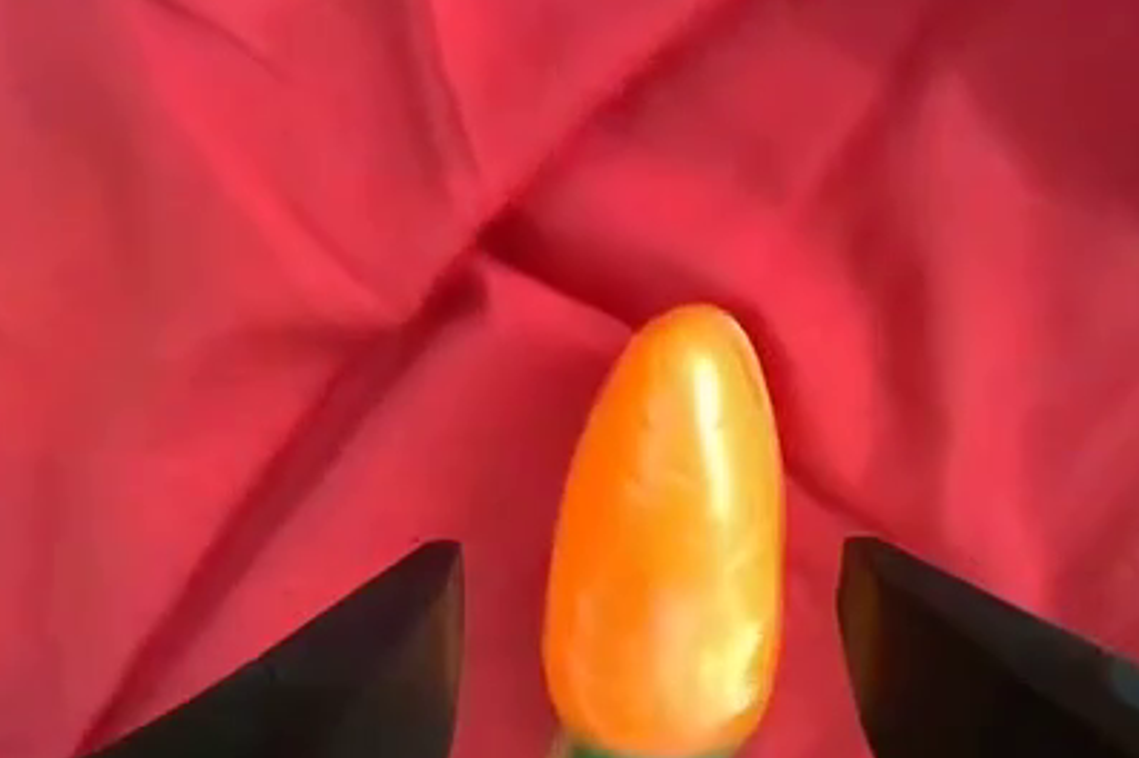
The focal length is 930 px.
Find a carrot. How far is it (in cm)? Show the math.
Pixel: (661, 607)
Endpoints: (549, 576), (777, 596)
Apparent span = √((777 − 549)² + (596 − 576)²) = 229 px
True span ≈ 3.6 cm
Distance = focal length × true span / apparent span = 930 × 3.6 / 229 = 14.6 cm
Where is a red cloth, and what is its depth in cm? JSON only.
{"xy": [311, 153], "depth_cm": 15.0}
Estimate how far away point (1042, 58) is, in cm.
14.0
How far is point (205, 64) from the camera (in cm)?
15.4
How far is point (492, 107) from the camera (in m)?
0.144
